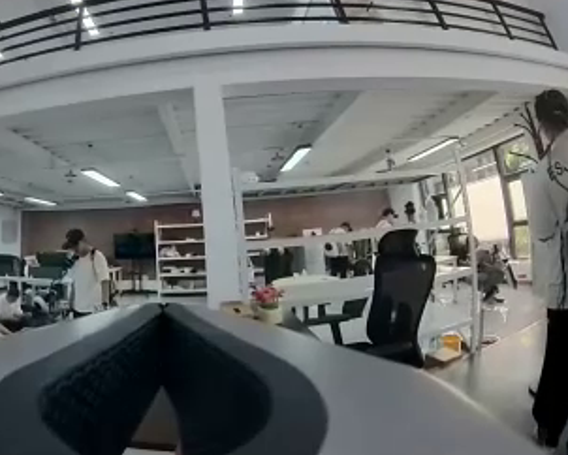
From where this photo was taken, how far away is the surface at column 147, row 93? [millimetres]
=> 1730 millimetres
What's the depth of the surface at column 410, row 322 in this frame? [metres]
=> 1.571 metres
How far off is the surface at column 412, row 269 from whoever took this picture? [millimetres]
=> 1642 millimetres
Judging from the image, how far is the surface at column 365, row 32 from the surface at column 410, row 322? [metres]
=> 2.038 metres
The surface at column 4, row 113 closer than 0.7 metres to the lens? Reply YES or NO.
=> NO
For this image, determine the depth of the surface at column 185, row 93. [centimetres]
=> 185.3 centimetres
